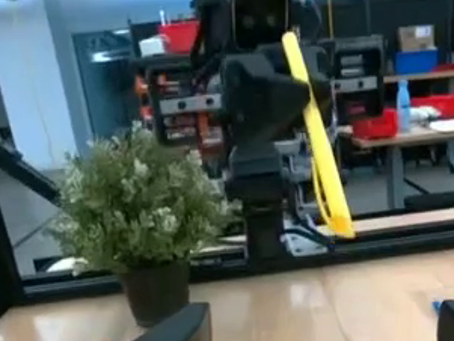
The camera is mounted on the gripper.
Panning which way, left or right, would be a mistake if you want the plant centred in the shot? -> right
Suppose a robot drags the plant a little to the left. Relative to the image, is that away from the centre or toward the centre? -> away from the centre
